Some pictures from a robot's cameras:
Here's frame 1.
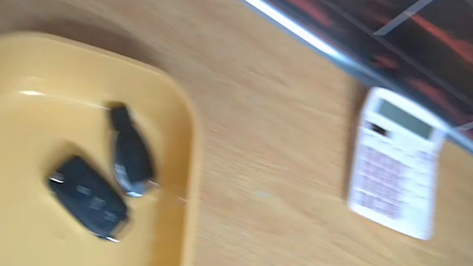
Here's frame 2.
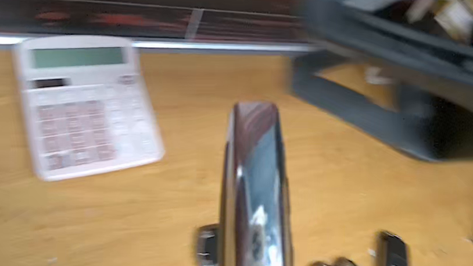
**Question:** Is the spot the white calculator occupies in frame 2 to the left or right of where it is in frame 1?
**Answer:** left

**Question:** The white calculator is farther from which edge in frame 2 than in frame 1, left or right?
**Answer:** right

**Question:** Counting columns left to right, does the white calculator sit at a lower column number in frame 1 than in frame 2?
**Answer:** no

